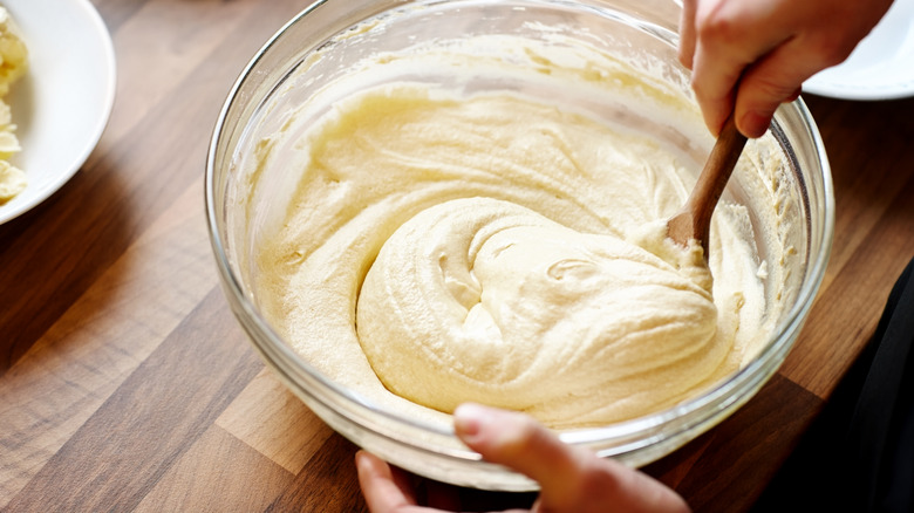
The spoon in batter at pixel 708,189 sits 19.0 inches from the camera.
